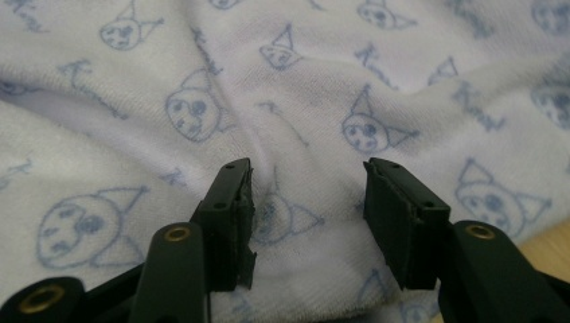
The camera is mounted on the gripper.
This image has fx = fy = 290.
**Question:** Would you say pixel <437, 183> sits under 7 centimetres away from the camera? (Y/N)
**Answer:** N

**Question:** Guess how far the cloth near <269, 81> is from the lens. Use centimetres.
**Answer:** about 14.3 centimetres

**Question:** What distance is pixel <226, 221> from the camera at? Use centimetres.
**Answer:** about 7.3 centimetres

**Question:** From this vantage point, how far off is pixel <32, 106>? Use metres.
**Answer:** about 0.122 metres

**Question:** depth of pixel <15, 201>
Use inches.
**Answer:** about 3.7 inches

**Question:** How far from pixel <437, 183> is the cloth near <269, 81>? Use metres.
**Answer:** about 0.088 metres

